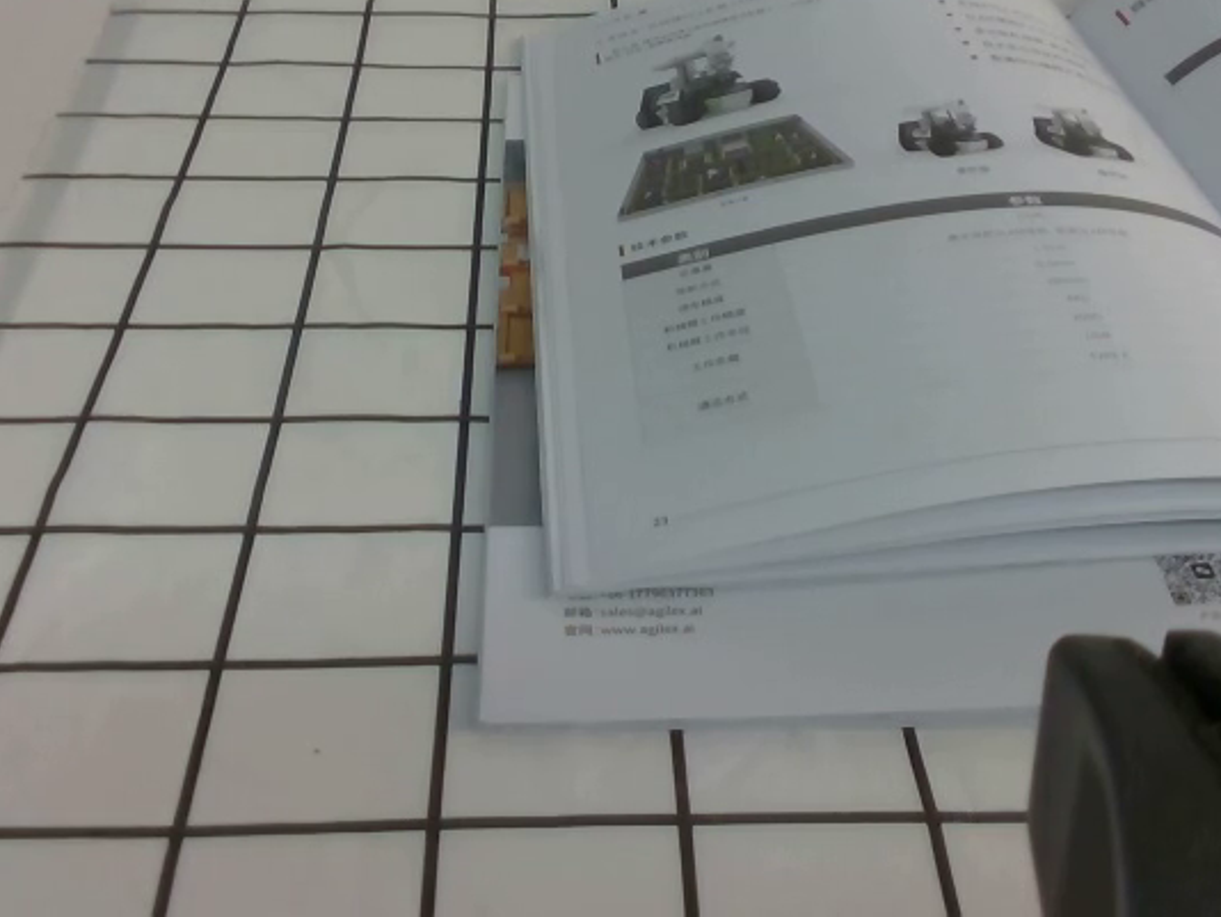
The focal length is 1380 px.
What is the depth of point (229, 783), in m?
0.293
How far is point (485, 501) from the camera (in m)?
0.358
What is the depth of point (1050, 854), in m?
0.110
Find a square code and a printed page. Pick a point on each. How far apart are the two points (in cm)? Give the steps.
Square code: pixel (1199, 579), depth ~ 33.6 cm
Printed page: pixel (874, 259), depth ~ 38.9 cm
Gap in the image plane ~ 10.7 cm
Depth gap = 38.9 - 33.6 = 5.3 cm
Straight-line distance = sqrt(gap in the image plane**2 + depth gap**2) = sqrt(10.7**2 + 5.3**2) = 11.9 cm
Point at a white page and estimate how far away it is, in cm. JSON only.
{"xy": [934, 648], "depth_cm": 32.1}
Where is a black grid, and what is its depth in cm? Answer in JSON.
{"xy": [687, 819], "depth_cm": 28.7}
